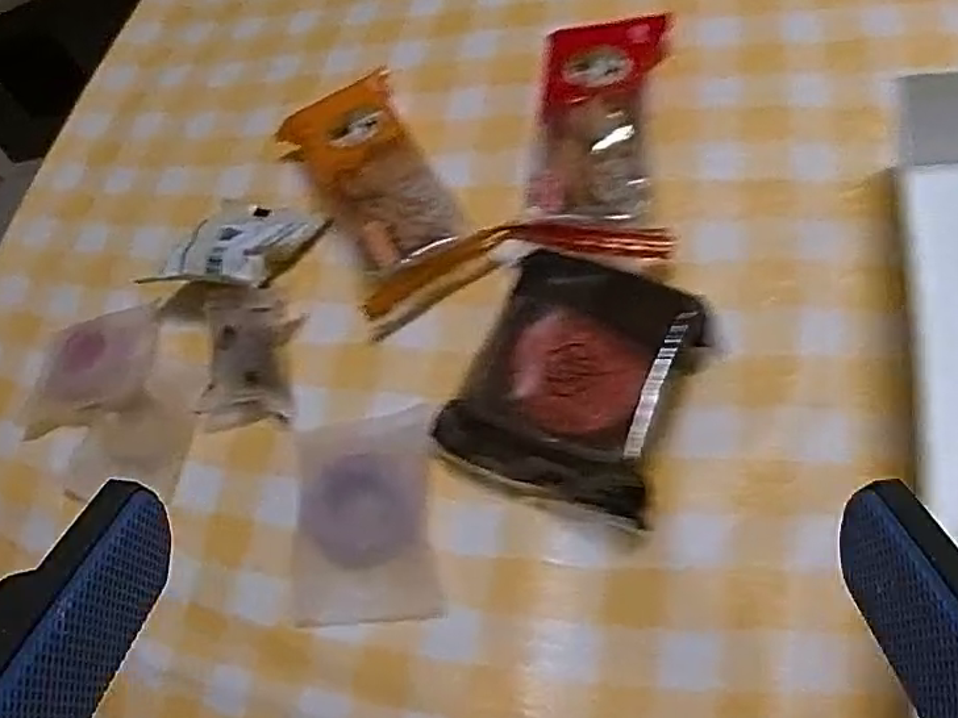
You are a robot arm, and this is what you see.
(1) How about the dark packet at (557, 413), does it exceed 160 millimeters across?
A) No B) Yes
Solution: A
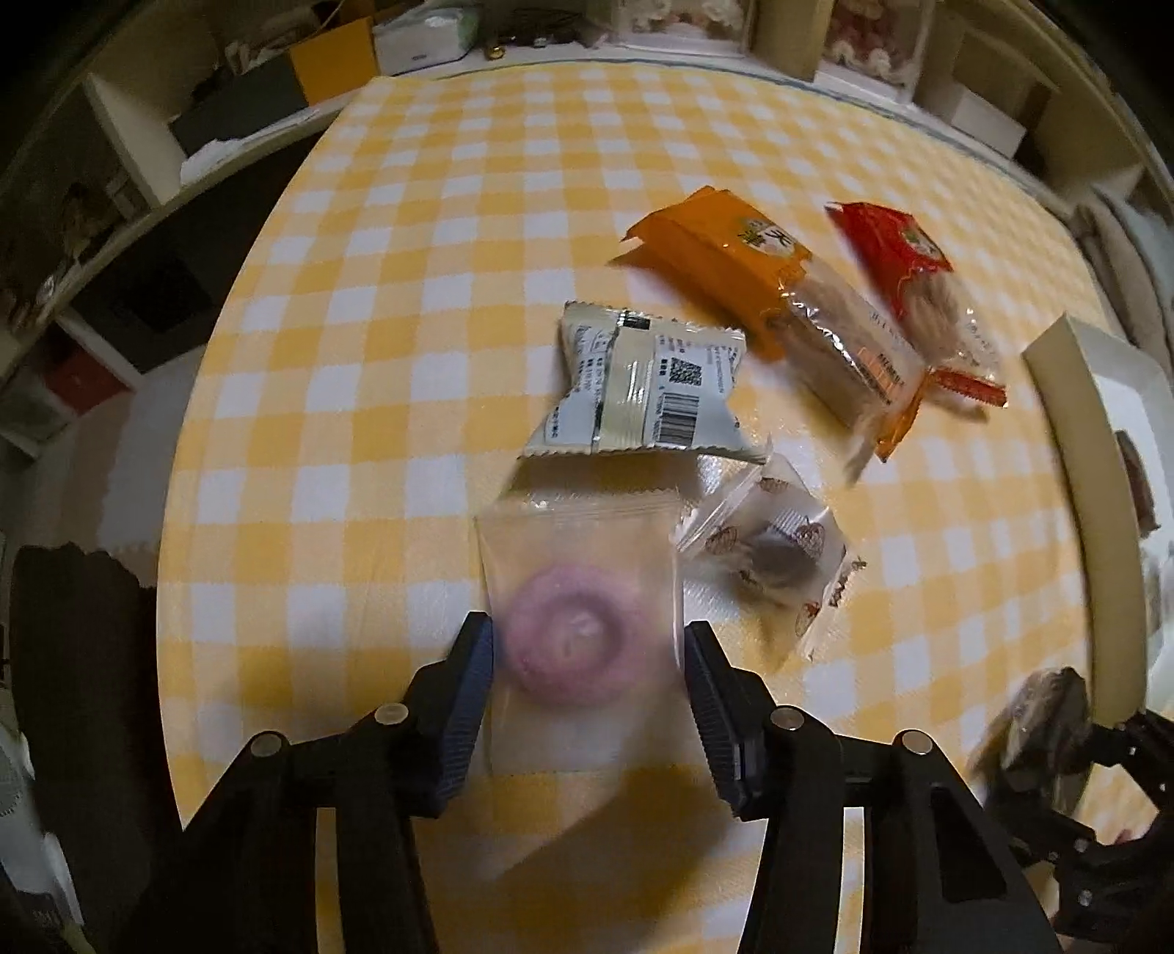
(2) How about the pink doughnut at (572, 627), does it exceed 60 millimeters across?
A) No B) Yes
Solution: A
